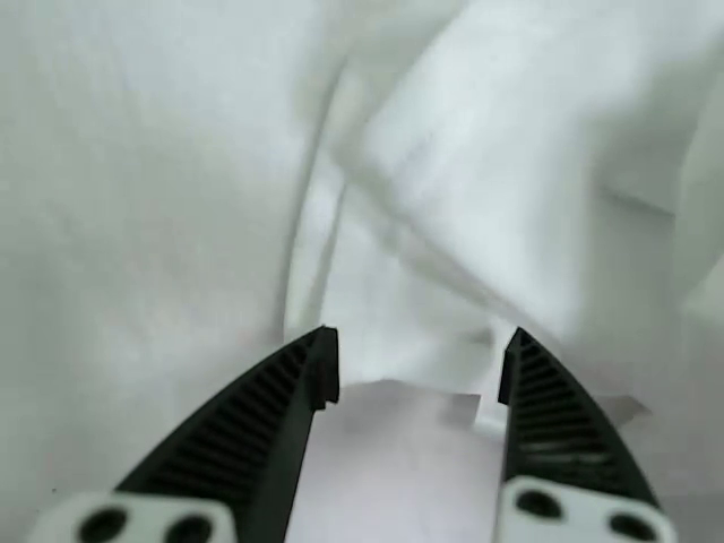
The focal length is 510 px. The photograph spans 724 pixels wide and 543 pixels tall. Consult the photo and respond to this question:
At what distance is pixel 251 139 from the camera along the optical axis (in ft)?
0.430

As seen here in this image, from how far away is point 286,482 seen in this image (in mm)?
98

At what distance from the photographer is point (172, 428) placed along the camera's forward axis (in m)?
0.161

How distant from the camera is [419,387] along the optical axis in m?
0.155

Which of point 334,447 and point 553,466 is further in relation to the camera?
point 334,447

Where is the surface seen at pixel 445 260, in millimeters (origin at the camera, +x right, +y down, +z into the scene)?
(21, -3, 125)

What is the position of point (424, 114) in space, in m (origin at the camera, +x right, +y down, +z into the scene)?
(0.015, -0.036, 0.117)

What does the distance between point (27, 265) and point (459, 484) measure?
0.146m

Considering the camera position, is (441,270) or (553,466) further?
(441,270)

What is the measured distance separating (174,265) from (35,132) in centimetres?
4.7

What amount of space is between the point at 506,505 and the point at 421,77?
3.69 inches

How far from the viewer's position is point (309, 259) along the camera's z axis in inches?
5.48

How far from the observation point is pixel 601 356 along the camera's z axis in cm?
13.3

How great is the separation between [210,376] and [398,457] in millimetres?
65

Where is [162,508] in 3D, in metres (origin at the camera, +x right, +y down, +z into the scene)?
(-0.028, 0.033, 0.072)

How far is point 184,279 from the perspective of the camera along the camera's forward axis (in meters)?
0.144

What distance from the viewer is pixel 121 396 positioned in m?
0.157

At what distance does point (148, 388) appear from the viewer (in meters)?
0.156

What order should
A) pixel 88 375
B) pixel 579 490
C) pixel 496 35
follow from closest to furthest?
pixel 579 490
pixel 496 35
pixel 88 375

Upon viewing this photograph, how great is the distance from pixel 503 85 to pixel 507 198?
0.085 ft

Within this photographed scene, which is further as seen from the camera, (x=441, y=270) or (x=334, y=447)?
(x=334, y=447)

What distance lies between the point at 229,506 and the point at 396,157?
80mm

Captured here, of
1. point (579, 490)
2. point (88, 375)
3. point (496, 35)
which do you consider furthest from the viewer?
point (88, 375)
